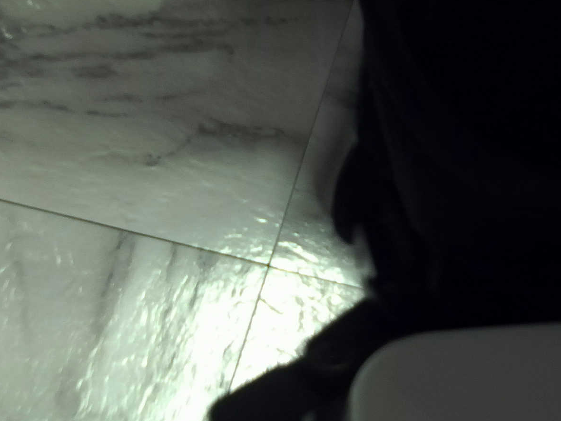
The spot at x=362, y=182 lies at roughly 7 in from the camera.
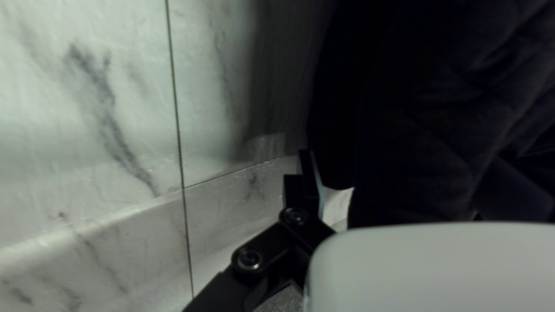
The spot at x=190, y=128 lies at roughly 5 in from the camera.
